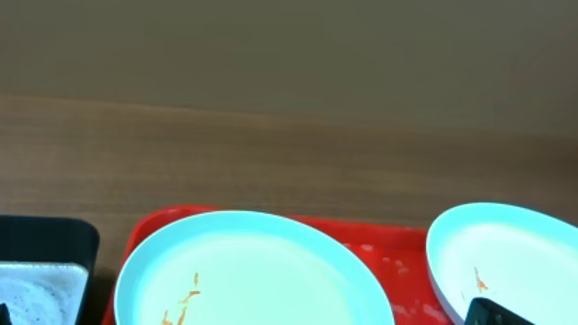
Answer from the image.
Checking: how far is the spot at (429, 138) from my camera right now?
64.6 centimetres
Could you tell me how far apart the spot at (429, 138) and the smeared plate at pixel (256, 310) really are?
41.5 centimetres
Need the closer of the smeared plate at pixel (256, 310) and the spot at (554, 269) to the camera.
The smeared plate at pixel (256, 310)
Could you tell me how far apart the spot at (173, 65) and the spot at (89, 72) really are?
10.6 centimetres
Estimate how far from the lens the spot at (89, 72) is.
54.6 centimetres
